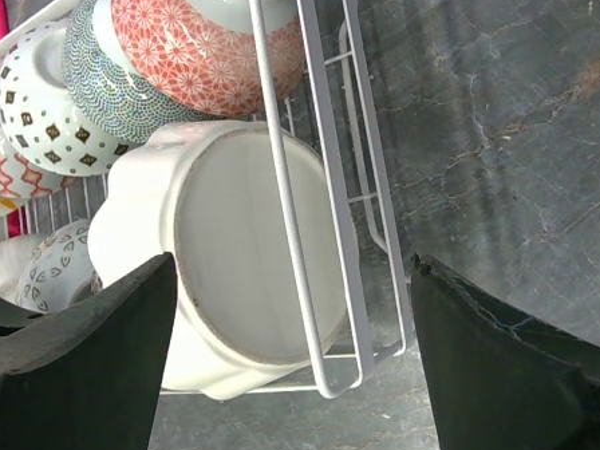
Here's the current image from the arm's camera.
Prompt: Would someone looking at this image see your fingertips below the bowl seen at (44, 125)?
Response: Yep.

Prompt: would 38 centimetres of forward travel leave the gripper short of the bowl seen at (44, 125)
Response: Nope.

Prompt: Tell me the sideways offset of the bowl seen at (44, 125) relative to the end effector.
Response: 15.9 centimetres to the left.

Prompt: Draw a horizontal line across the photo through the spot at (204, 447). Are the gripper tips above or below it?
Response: Above.

